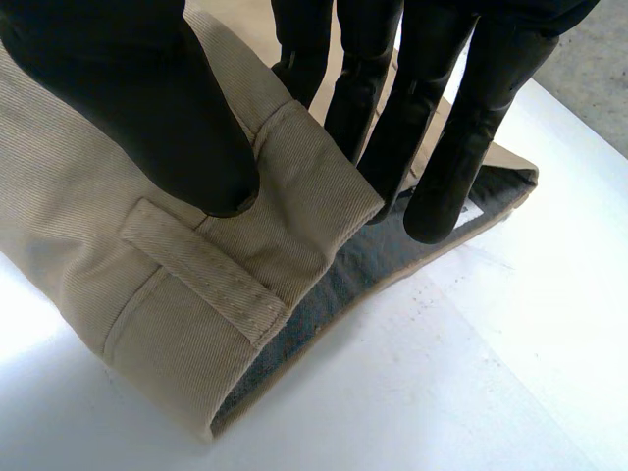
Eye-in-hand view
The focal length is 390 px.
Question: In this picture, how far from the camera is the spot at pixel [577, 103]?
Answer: 58.7 cm

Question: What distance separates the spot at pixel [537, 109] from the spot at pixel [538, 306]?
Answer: 37.3 cm

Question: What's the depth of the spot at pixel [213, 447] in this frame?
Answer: 12.5 cm

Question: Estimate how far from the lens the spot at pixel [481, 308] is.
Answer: 22.0 cm

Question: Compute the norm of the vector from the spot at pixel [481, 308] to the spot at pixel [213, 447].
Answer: 16.3 cm

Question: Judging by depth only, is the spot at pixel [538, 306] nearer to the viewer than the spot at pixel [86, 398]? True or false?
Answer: false

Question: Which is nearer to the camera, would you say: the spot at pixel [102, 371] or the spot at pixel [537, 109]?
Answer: the spot at pixel [102, 371]

